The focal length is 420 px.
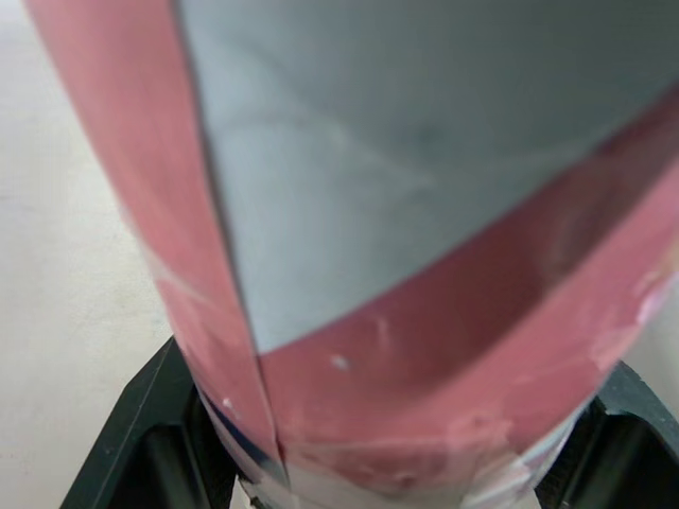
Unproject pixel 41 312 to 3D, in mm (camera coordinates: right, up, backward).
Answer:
(-78, -15, -108)

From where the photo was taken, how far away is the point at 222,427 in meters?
0.065

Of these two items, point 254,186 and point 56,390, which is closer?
point 254,186

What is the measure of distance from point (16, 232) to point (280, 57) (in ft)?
0.353

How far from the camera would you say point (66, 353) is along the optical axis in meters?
0.105

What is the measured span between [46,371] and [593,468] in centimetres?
12.0

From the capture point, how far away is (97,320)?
109mm

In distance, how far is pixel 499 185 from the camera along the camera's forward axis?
0.057 meters

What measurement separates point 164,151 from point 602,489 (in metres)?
0.082

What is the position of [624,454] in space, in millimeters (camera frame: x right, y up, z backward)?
(43, -30, -62)

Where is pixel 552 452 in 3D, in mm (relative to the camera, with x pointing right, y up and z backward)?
(33, -31, -65)

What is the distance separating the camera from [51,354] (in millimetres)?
105

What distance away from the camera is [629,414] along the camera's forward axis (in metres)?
0.061

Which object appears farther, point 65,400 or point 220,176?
point 65,400

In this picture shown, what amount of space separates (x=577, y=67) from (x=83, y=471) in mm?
84

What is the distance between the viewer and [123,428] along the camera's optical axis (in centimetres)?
6.1

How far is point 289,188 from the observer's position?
0.054 m

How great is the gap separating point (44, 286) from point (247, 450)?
0.272 feet

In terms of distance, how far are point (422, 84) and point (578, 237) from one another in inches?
1.44

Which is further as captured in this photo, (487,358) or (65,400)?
(65,400)

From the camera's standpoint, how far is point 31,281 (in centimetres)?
11.0
